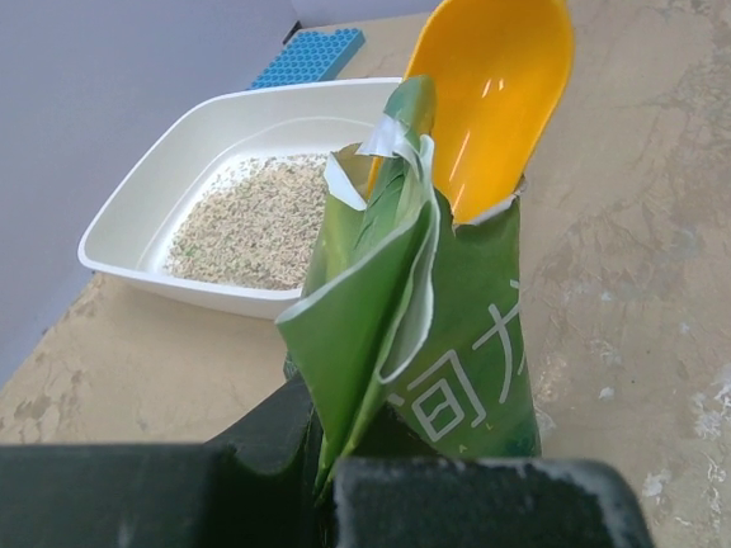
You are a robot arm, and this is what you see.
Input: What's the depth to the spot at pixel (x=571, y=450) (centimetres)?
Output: 31.1 cm
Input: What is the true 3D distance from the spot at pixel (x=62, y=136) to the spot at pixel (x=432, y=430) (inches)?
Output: 24.9 in
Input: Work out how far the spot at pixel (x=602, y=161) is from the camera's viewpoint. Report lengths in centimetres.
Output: 44.4 cm
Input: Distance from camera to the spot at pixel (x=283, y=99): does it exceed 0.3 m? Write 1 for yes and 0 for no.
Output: 1
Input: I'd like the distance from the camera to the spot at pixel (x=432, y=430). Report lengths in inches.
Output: 6.4 in
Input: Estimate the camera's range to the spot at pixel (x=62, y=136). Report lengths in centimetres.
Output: 60.4 cm
